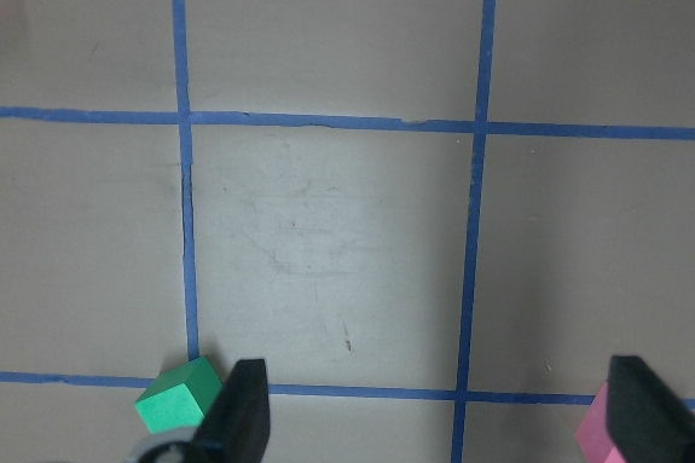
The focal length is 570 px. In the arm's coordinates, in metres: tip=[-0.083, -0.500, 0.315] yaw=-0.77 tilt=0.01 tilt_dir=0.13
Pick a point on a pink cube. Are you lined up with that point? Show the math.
Pink cube: at (606, 459)
Where the gripper would land: (416, 203)
Error right in the image ≈ 0.150 m
Error up in the image ≈ -0.205 m
Image right, in the arm's axes = (cos(yaw), sin(yaw)) = (cos(-0.77), sin(-0.77)) = (0.718, -0.696)
Image up, in the arm's axes = (-sin(yaw), cos(yaw)) = (0.696, 0.718)
Move = error right × image right + error up × image up = 0.150 × (0.718, -0.696) + (-0.205) × (0.696, 0.718) = (-0.035, -0.252) m
New position = tip + move = (-0.083, -0.500) + (-0.035, -0.252) = (-0.118, -0.752) m
Length of the move = √((-0.035)² + (-0.252)²) = 0.254 m
Lined up (within 0.02 m)? 0.254 ≥ 0.02, so no
